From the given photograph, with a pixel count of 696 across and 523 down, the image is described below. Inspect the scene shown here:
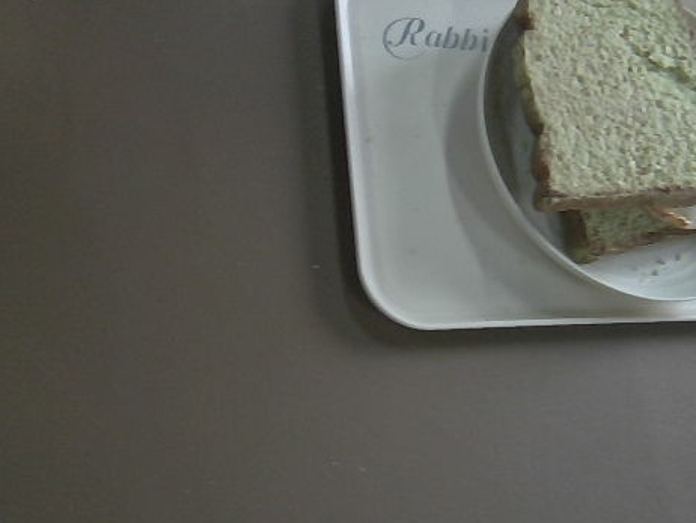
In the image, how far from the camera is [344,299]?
1.187 feet

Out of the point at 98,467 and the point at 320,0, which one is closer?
the point at 98,467

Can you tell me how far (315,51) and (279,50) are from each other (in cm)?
2.0

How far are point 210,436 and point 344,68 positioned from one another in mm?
203

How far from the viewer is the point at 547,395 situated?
14.76 inches

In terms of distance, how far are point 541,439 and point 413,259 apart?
0.385ft

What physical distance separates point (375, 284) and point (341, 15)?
0.150 metres

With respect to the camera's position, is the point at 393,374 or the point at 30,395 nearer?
the point at 30,395

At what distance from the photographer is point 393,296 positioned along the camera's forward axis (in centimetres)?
36.7

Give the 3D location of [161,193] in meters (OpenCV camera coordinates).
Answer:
(-0.092, -0.034, 0.353)

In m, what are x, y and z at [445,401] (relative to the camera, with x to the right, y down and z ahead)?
(0.050, 0.073, 0.361)

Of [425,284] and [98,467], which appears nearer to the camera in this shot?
[98,467]

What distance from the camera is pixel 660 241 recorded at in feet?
1.346

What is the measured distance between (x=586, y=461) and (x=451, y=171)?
17.5cm

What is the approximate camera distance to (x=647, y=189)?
0.361 m

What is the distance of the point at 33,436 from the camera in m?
0.315

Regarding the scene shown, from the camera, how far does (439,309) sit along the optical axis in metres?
0.371

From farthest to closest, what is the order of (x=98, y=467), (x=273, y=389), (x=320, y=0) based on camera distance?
(x=320, y=0), (x=273, y=389), (x=98, y=467)

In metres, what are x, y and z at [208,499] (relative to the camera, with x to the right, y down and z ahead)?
(-0.064, 0.109, 0.324)

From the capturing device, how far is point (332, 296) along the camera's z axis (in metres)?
0.361

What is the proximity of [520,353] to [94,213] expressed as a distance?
230 millimetres

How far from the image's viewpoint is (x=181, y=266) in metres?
0.347

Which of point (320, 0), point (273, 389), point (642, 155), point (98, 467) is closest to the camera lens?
point (98, 467)
